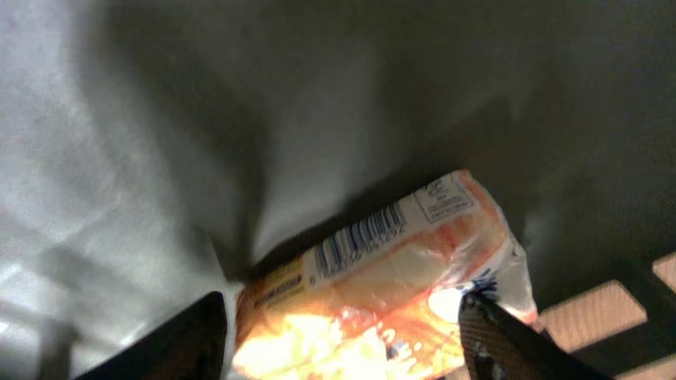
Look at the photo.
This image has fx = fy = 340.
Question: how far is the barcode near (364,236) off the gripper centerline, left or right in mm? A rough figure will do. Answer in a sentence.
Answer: The arm's lateral step to align the jaws with the barcode near (364,236) is 7 millimetres right.

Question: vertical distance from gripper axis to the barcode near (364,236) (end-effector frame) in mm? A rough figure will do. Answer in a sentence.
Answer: To bring the jaws onto the barcode near (364,236) vertically in the wrist view, the gripper should travel 24 millimetres up.

